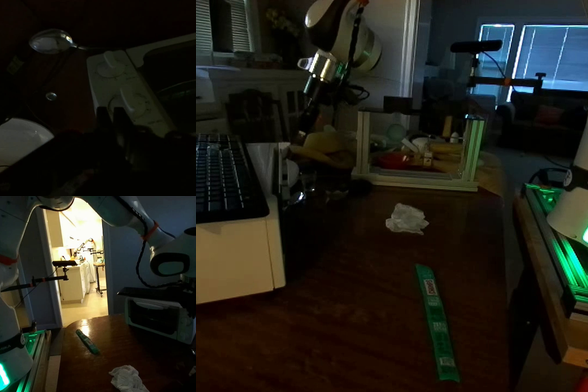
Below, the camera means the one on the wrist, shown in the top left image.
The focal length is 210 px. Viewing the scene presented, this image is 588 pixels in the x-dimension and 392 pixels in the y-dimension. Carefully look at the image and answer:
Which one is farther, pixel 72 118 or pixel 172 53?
pixel 72 118

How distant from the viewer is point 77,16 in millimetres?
308

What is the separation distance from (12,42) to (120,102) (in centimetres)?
18.7

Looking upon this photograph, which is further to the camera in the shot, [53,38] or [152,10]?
[152,10]

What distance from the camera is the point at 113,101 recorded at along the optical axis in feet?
0.843

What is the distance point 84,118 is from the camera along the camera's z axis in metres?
0.462

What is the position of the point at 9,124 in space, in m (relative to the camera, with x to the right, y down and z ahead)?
(-0.172, 0.051, 0.398)

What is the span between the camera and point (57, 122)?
1.481 feet

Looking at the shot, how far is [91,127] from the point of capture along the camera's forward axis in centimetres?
49.0

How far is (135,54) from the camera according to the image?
32.3 centimetres

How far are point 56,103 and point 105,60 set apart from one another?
6.32 inches

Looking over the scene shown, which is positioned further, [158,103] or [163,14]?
[163,14]

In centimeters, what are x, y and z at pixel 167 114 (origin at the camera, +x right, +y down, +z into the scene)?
(7.6, 1.9, 24.7)

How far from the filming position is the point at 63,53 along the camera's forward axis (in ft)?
1.113

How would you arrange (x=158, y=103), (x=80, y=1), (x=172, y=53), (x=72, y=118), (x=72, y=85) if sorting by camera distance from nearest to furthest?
(x=158, y=103) < (x=80, y=1) < (x=172, y=53) < (x=72, y=85) < (x=72, y=118)

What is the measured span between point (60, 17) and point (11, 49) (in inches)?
3.56

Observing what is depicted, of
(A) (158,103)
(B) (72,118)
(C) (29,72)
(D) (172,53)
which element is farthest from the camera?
(B) (72,118)

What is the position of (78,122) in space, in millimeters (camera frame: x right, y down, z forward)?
(-43, 54, 469)

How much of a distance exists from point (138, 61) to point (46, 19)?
0.470 feet

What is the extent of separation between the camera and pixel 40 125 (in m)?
0.405

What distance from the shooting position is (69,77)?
1.239 feet

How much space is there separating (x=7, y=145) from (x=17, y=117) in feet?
0.339

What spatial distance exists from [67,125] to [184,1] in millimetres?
310
